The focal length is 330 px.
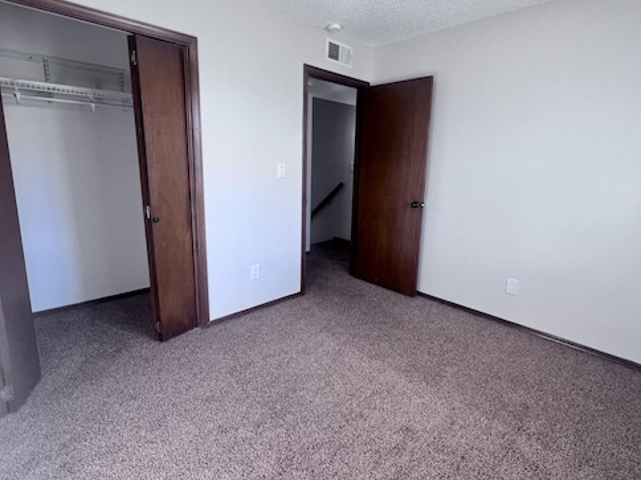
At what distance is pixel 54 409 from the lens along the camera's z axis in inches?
71.4

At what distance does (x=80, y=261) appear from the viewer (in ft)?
9.67

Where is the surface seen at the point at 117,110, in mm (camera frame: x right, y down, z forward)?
(-1743, -1127, 2871)

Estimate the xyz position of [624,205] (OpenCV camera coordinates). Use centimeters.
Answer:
(195, -23, 209)

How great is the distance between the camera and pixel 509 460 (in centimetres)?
153

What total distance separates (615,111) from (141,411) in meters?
3.30

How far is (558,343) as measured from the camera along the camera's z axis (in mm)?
2475

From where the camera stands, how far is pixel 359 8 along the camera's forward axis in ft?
8.01

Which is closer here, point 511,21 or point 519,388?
point 519,388

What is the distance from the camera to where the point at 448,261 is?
3061mm

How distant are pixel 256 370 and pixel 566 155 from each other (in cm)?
255

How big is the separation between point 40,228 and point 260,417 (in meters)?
2.37

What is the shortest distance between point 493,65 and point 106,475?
3.42 meters

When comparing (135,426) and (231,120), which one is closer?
(135,426)

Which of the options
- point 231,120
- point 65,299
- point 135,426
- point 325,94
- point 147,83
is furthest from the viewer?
point 325,94

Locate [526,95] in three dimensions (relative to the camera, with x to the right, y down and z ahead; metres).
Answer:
(1.54, -1.08, 2.40)

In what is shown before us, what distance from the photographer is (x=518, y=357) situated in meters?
2.30

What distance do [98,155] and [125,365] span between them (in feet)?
5.88

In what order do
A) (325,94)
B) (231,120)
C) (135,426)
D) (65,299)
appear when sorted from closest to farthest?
(135,426), (231,120), (65,299), (325,94)

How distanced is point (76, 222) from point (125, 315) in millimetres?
888

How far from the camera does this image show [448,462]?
153 cm

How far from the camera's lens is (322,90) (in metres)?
4.52
